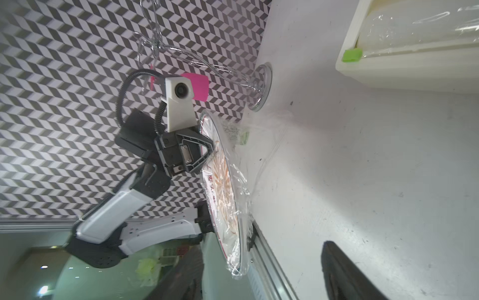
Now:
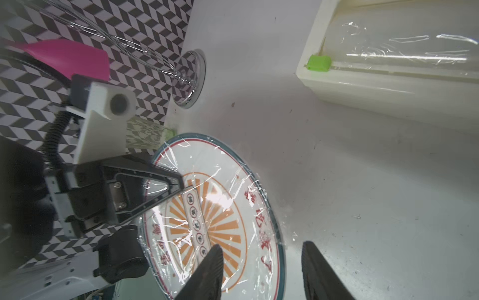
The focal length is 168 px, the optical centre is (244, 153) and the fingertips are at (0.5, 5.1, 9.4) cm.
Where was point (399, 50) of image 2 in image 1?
[422, 30]
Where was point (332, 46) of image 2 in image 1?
[364, 38]
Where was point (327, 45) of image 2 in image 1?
[360, 39]
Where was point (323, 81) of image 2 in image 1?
[357, 70]
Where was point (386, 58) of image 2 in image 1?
[410, 39]
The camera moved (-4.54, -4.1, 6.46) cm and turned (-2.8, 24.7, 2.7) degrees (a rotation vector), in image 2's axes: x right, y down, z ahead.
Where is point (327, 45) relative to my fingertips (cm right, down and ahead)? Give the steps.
In image 1: (360, 39)
Lens distortion: small
With the camera's turn undone = (360, 39) rotated by (2.8, -24.7, -2.7) degrees = (271, 44)
Shift in x = 271 - 327 = -56 px
Pixels from centre = 271 - 244 = 27 px
Depth = (focal length * move right - pixels from centre * move ahead) / shift = (168 * (-4.54) - 27 * 6.46) / (-56) = (-762.72 - 174.42) / (-56) = -937.14 / (-56) = 16.7 cm
Right of the camera ~ 8.2 cm
Down from the camera ~ -10.1 cm
From the fingertips = (right, down, depth) - fingertips = (8.2, -10.1, 16.7) - (0.5, 5.1, 9.4) = (7.7, -15.2, 7.3) cm
Between the fingers? no
